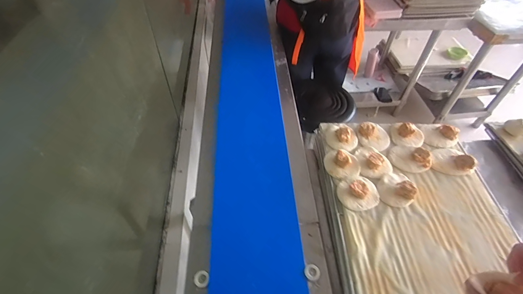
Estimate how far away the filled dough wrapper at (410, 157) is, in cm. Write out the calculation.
Edge pixels: (388, 157), (432, 159)
Actual size ~ 12.0 cm
Size in the image = sqrt((432 - 388)**2 + (159 - 157)**2) = 44 px
Focal length ~ 280 px
Distance = focal length * actual size / size in the image = 280 * 12.0 / 44 = 76.4 cm
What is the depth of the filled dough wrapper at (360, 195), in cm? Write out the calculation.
Edge pixels: (336, 193), (378, 193)
Actual size ~ 10.1 cm
Size in the image = 378 - 336 = 42 px
Distance = focal length * actual size / size in the image = 280 * 10.1 / 42 = 67.3 cm
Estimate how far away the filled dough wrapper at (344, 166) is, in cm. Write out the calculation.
Edge pixels: (324, 164), (359, 164)
Actual size ~ 9.4 cm
Size in the image = 359 - 324 = 35 px
Distance = focal length * actual size / size in the image = 280 * 9.4 / 35 = 75.2 cm
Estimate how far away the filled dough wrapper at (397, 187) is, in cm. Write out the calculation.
Edge pixels: (377, 190), (418, 190)
Actual size ~ 10.0 cm
Size in the image = 418 - 377 = 41 px
Distance = focal length * actual size / size in the image = 280 * 10.0 / 41 = 68.3 cm
